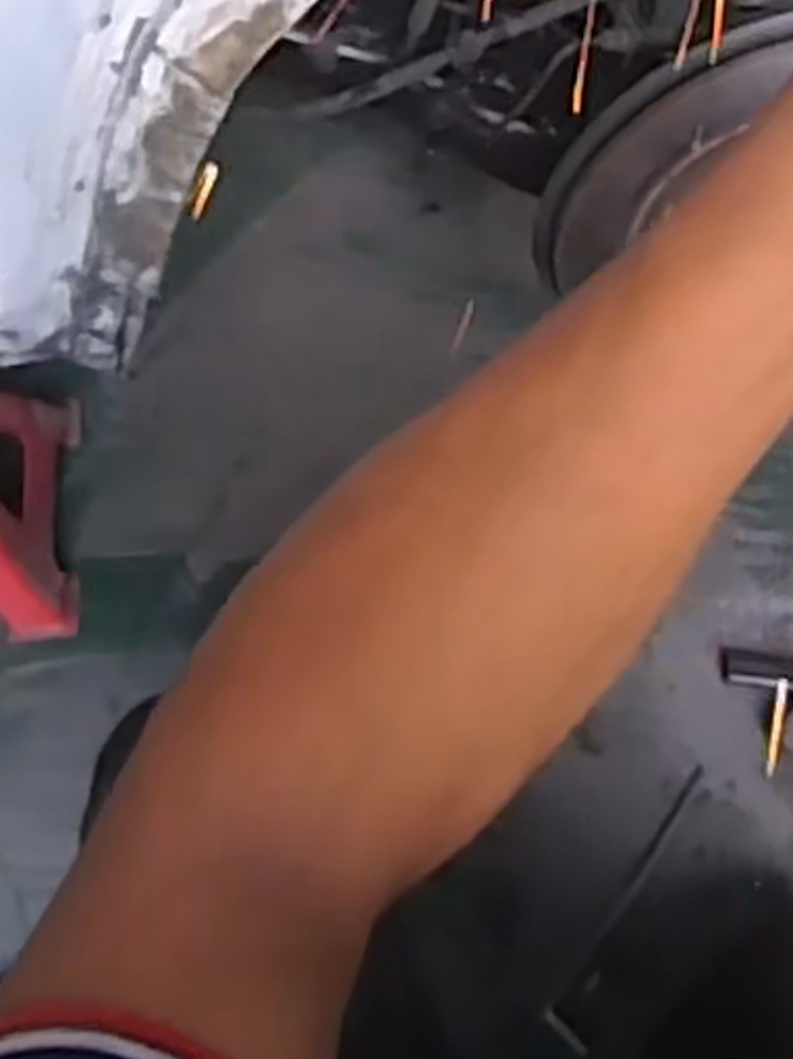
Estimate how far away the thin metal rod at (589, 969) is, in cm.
95.9
